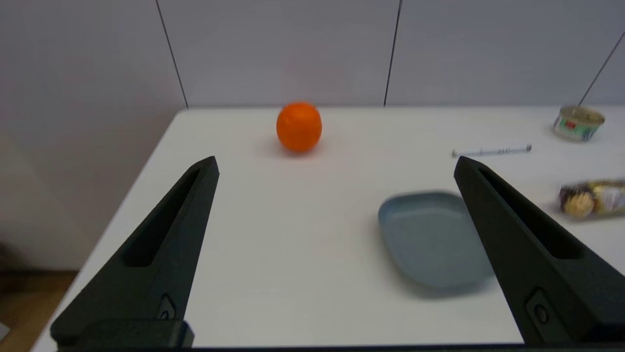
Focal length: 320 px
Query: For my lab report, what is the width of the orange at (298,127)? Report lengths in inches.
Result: roughly 2.8 in
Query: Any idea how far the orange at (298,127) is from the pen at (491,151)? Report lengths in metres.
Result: Somewhere around 0.322 m.
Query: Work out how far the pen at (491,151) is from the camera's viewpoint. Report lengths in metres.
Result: It's roughly 0.520 m from the lens.
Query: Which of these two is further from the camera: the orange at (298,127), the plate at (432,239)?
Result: The orange is more distant.
